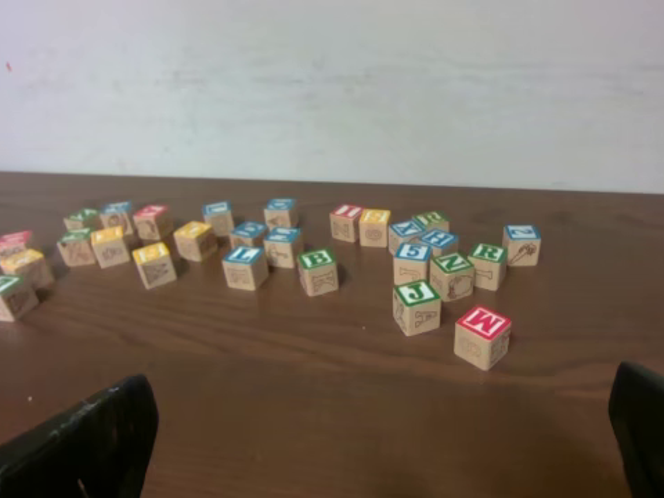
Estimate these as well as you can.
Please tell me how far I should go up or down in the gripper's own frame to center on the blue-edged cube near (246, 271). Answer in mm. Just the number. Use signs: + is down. 121
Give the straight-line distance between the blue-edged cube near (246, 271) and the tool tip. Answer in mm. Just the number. 338
